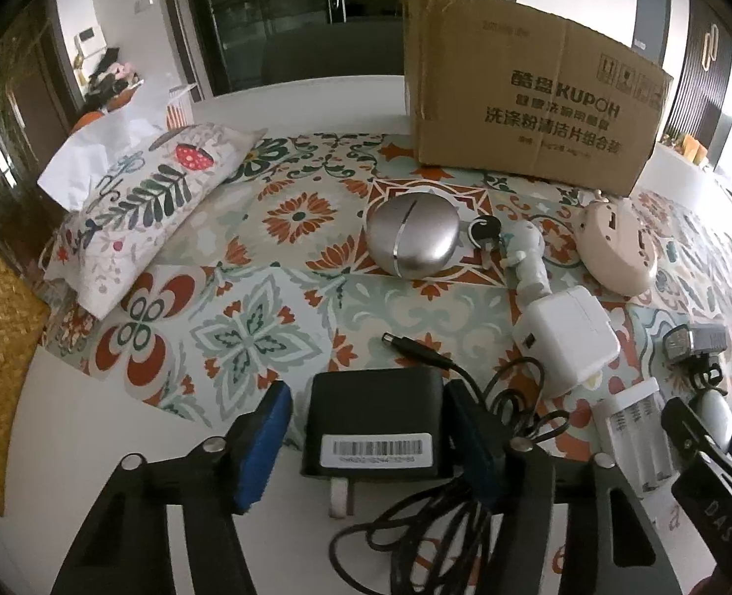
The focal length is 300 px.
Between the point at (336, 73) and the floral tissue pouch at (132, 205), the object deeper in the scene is the point at (336, 73).
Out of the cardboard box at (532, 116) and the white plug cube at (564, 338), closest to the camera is the white plug cube.
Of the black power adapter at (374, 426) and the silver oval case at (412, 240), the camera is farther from the silver oval case.
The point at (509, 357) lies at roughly fourteen centimetres from the camera.
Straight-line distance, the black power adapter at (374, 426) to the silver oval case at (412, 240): ten centimetres.
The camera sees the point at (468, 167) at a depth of twenty-three centimetres.
